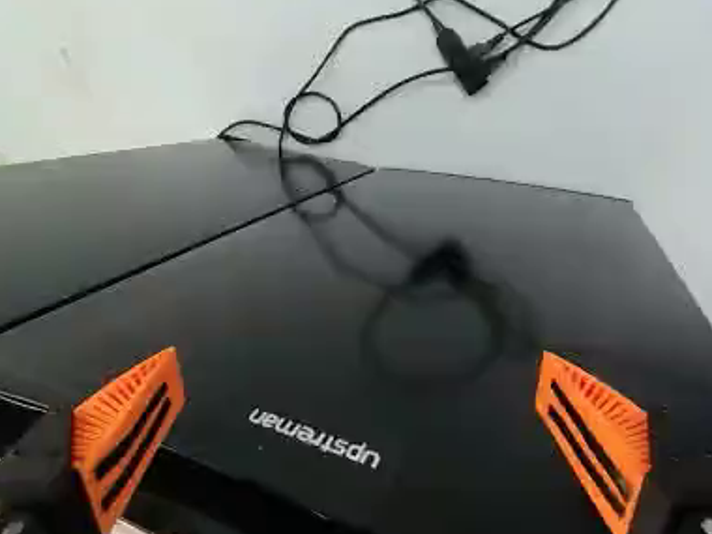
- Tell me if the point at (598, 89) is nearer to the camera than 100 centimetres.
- yes
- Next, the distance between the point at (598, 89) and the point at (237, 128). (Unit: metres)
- 0.75 metres
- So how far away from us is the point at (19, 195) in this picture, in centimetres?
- 52 centimetres
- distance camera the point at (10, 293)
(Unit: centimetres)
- 32 centimetres
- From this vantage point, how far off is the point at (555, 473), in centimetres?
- 20 centimetres
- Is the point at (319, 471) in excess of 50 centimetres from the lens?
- no
